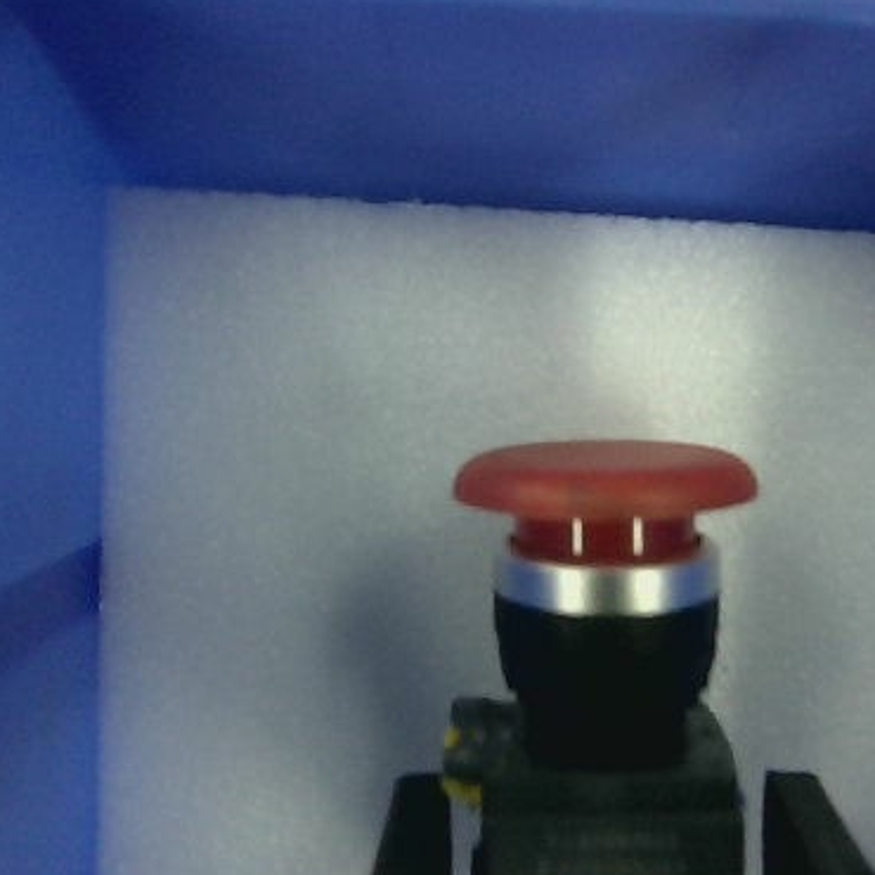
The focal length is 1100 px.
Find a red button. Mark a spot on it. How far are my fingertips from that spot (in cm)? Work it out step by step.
Where the fingertips would meet: pixel (605, 838), depth: about 16.0 cm
Red button: pixel (606, 500), depth: about 12.8 cm
Ahead = object depth - fingertip depth = 12.8 - 16.0 = -3.2 cm
Right of the fingertips: about -0.2 cm
Down from the fingertips: about -5.1 cm
Distance = sqrt(ahead^2 + right^2 + down^2) = sqrt((-3.2)^2 + (-0.2)^2 + (-5.1)^2) = 6.0 cm
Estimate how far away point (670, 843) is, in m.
0.131
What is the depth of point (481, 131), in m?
0.146
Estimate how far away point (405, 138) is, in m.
0.148
